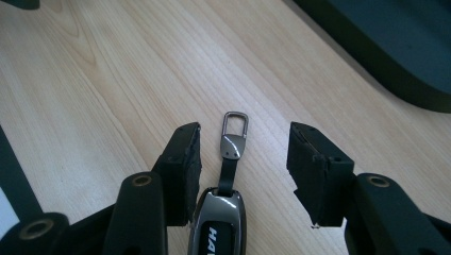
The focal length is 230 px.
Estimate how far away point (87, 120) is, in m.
0.208
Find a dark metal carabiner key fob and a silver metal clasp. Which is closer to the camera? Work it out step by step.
Dark metal carabiner key fob: pixel (218, 231), depth ≈ 16.6 cm
Silver metal clasp: pixel (232, 140), depth ≈ 19.3 cm
Comparison: 16.6 < 19.3
Closer to the camera: dark metal carabiner key fob
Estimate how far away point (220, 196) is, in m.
0.173
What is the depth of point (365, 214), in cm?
6.1
